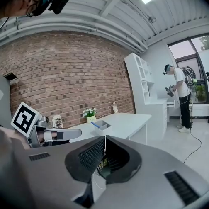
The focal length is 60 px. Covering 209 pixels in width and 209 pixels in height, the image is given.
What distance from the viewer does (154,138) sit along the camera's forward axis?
0.992 metres

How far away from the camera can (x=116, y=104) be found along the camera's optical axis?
1.007 metres

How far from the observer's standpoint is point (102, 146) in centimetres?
9.5

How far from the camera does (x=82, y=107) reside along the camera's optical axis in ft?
2.737

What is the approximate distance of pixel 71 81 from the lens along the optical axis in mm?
771

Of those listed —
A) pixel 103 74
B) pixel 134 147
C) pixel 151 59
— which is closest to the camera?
pixel 134 147

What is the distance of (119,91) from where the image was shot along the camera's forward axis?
1.194 metres

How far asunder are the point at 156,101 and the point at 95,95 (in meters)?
1.312

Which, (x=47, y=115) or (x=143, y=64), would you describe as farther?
(x=143, y=64)

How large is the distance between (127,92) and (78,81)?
1.013m

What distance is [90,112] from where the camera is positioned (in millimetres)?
768

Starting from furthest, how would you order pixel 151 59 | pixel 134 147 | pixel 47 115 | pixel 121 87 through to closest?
pixel 151 59, pixel 121 87, pixel 47 115, pixel 134 147

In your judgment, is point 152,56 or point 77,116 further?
point 152,56

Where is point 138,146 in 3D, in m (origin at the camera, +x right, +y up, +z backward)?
(0.043, -0.054, -0.066)

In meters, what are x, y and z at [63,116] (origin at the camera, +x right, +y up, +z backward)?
(-0.521, -0.159, -0.704)

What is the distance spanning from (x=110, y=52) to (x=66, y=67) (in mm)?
994

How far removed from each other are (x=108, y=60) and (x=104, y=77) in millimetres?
430

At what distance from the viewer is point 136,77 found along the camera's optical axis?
1.167 m

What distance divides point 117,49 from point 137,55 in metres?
1.183

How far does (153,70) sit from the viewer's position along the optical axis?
5.548ft

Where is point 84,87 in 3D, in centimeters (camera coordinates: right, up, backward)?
(-28.3, 24.7, -86.3)

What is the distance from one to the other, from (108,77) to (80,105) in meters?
0.687

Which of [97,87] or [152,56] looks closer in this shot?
[97,87]
